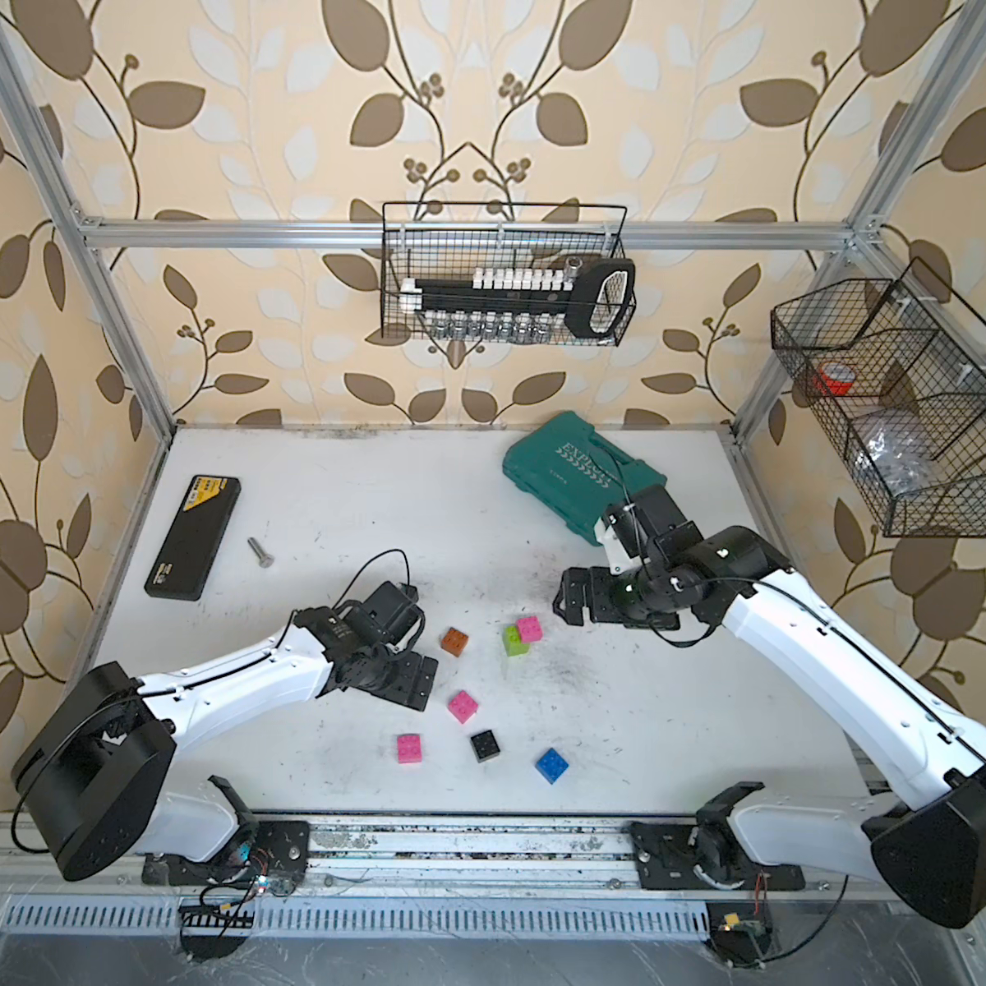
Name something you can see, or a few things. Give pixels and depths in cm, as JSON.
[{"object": "black lego brick", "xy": [484, 744], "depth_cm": 82.5}, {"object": "clear plastic bag", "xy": [898, 456], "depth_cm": 71.0}, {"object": "dark blue lego brick", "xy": [550, 766], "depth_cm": 81.3}, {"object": "centre pink lego brick", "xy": [463, 706], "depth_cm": 86.9}, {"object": "lower left pink lego brick", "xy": [410, 746], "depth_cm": 82.3}, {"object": "red tape roll", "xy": [835, 377], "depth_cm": 81.6}]
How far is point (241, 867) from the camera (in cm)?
69.0
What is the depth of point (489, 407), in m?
1.229
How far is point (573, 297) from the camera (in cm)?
85.7
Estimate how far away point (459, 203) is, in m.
0.913
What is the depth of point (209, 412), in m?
1.247
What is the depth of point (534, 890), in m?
0.738
